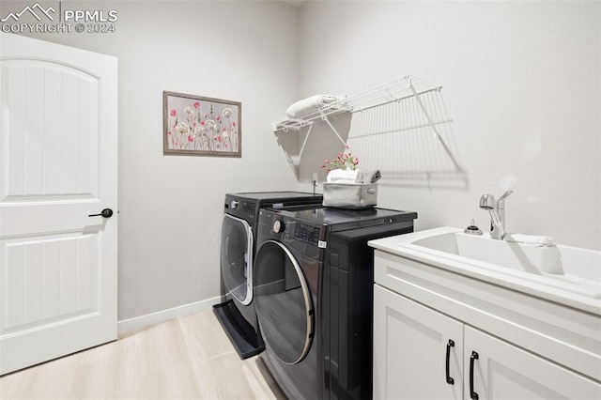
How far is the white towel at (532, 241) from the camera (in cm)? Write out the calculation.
Opposite edges: (504, 237), (554, 242)
True size ≈ 21.0 cm
Size in pixels = √((554 − 504)² + (242 − 237)²) = 50 px
Focal length ≈ 280 px
Distance = focal length × true size ÷ size in pixels = 280 × 21.0 ÷ 50 = 117.6 cm
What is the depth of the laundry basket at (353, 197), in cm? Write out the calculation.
Opposite edges: (322, 195), (377, 196)
True size ≈ 32.8 cm
Size in pixels = √((377 − 322)² + (196 − 195)²) = 55 px
Distance = focal length × true size ÷ size in pixels = 280 × 32.8 ÷ 55 = 167.0 cm
